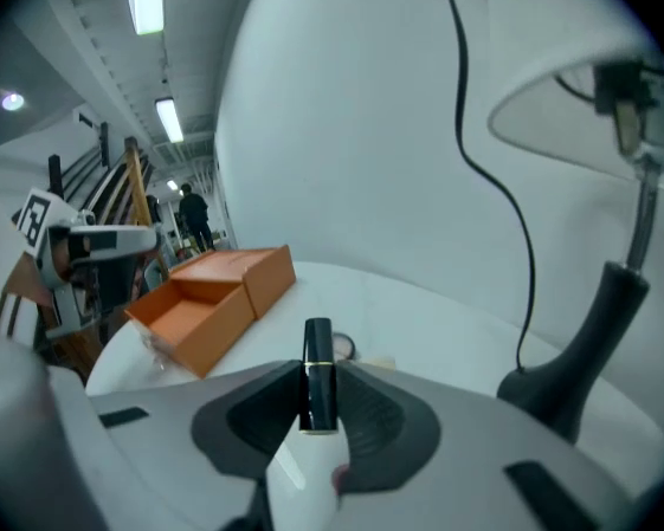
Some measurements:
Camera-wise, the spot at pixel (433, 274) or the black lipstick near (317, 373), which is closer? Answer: Looks like the black lipstick near (317, 373).
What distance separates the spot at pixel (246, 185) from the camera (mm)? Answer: I'd say 1129 mm.
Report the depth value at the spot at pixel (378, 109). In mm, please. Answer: Depth: 251 mm.
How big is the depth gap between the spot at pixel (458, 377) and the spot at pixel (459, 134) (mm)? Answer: 49 mm, approximately.
